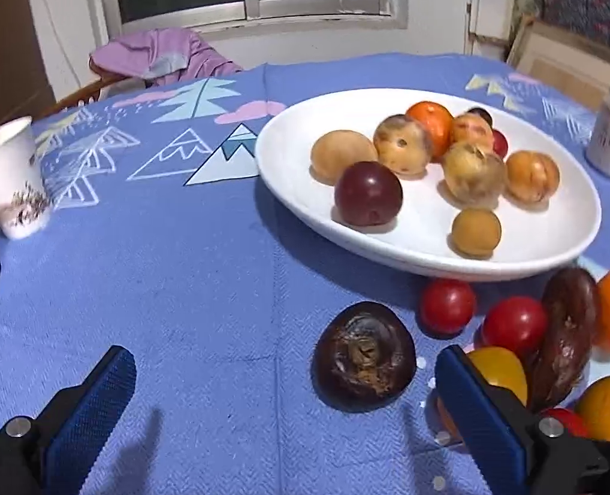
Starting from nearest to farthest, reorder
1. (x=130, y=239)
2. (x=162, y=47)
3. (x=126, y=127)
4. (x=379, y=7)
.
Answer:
(x=130, y=239), (x=126, y=127), (x=162, y=47), (x=379, y=7)

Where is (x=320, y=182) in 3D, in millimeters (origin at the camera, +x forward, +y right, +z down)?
(258, 11, -46)

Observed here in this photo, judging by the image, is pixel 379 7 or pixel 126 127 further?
pixel 379 7

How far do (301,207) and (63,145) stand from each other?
34.9 cm

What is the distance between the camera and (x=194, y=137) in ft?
1.14

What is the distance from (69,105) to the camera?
84.6 cm

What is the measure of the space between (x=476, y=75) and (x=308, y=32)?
35.76 inches

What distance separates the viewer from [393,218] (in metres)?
0.21

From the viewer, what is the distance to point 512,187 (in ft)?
0.77

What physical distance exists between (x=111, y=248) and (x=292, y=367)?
151 millimetres

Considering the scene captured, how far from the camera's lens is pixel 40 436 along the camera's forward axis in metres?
0.06

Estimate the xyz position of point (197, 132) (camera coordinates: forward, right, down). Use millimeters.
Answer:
(354, -109, -118)

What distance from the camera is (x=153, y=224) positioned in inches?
9.62

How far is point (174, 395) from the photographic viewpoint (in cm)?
15.0

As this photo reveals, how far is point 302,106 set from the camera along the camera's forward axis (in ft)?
1.00

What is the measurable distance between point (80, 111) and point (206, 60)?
1.820 feet
